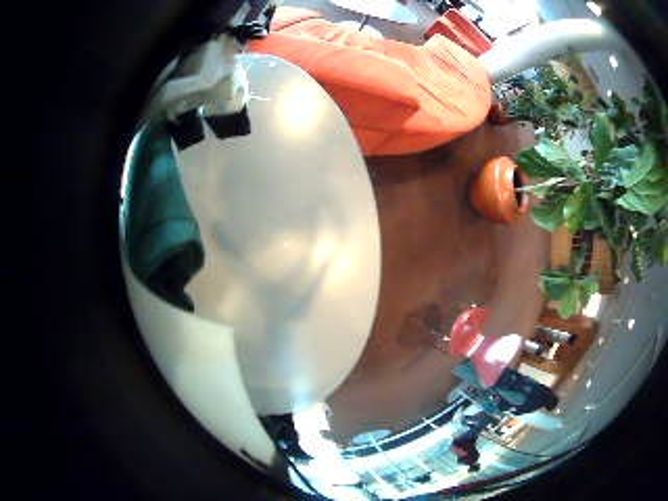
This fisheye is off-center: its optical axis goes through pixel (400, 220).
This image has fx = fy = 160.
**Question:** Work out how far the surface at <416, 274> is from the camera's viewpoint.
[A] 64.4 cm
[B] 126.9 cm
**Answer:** [B] 126.9 cm

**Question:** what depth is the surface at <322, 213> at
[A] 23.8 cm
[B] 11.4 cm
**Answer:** [A] 23.8 cm

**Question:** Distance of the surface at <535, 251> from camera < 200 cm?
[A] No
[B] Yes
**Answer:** [A] No

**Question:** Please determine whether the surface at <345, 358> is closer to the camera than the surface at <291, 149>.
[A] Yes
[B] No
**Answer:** [B] No

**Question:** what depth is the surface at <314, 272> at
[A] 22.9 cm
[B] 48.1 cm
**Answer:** [A] 22.9 cm

